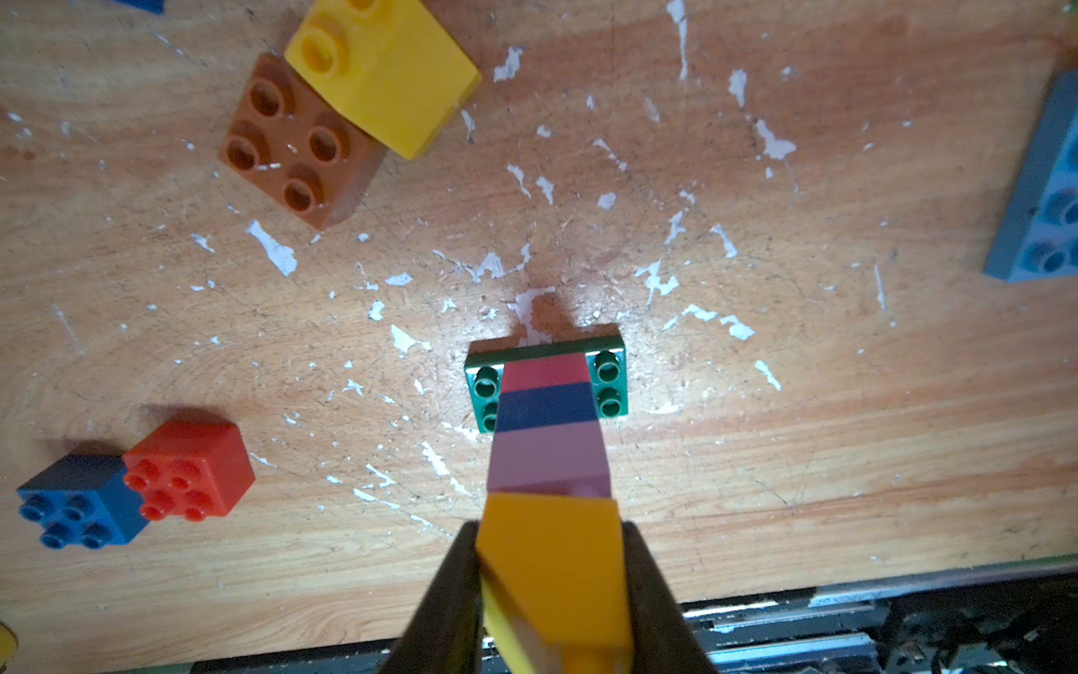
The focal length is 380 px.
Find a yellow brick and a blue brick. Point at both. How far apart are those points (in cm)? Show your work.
Yellow brick: at (548, 543), depth ~ 7.8 cm
Blue brick: at (99, 518), depth ~ 16.2 cm
Gap across the image ~ 19.6 cm
Depth gap = 16.2 - 7.8 = 8.4 cm
Distance = sqrt(gap across the image**2 + depth gap**2) = sqrt(19.6**2 + 8.4**2) = 21.3 cm
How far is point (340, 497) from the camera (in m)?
0.185
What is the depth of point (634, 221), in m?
0.135
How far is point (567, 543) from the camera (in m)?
0.078
